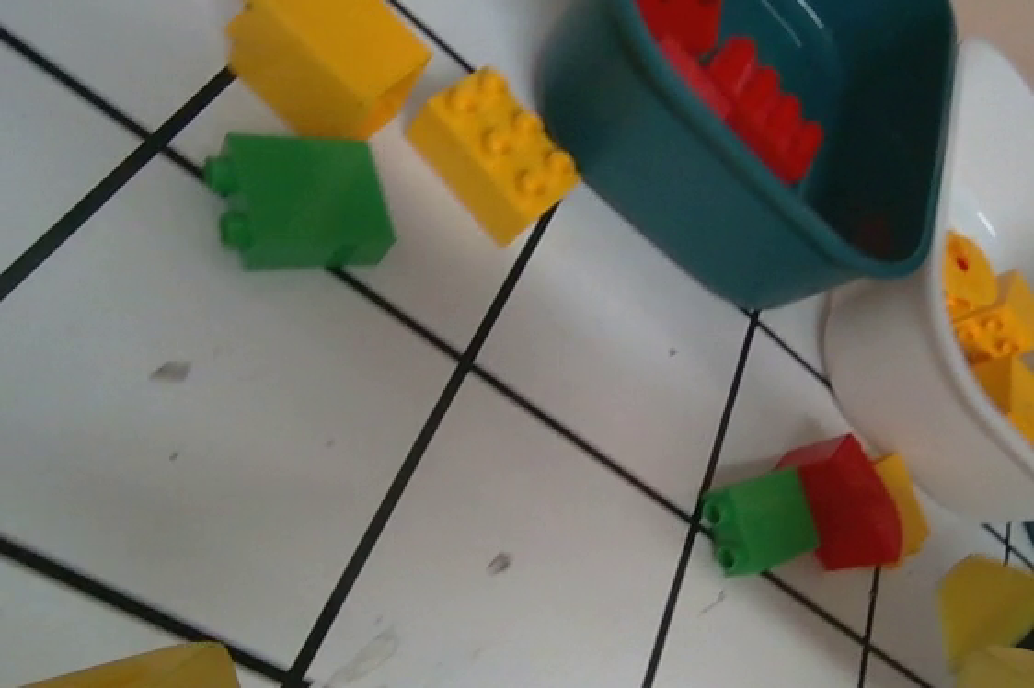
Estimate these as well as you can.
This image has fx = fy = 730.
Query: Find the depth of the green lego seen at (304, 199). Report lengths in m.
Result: Close to 0.19m.
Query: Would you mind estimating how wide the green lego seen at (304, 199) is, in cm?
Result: About 4cm, judging by the image.
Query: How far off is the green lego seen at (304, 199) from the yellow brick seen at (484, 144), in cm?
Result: Estimated: 6cm.
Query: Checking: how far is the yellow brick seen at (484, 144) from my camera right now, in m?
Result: Close to 0.22m.
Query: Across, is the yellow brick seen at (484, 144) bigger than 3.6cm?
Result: yes
